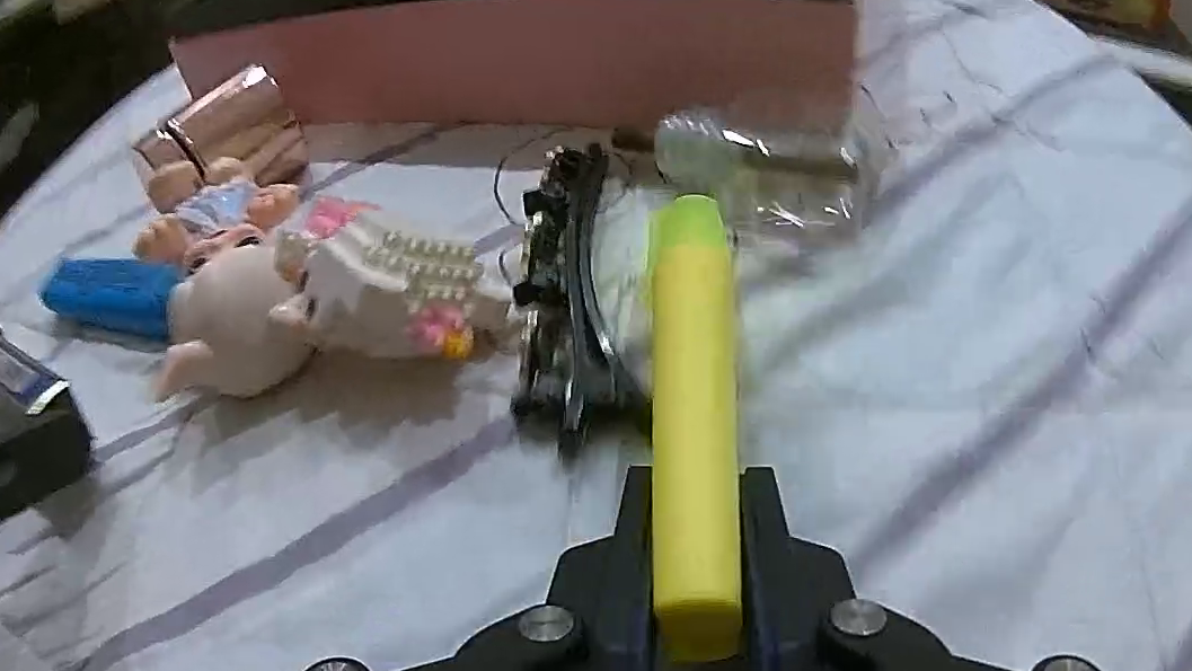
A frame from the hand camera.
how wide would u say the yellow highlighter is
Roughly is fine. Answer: ~13mm
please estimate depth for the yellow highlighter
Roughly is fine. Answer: ~128mm
